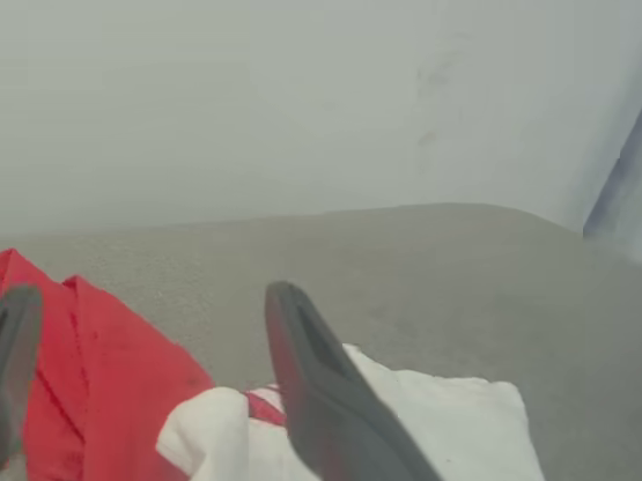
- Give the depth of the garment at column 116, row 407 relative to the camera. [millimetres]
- 208 millimetres.
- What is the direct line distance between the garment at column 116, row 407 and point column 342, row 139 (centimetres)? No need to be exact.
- 64 centimetres.
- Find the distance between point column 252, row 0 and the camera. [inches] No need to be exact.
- 25 inches.
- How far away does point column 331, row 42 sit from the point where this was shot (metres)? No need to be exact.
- 0.73 metres.
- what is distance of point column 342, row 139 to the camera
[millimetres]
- 804 millimetres.
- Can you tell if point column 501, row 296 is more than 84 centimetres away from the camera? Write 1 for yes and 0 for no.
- 0
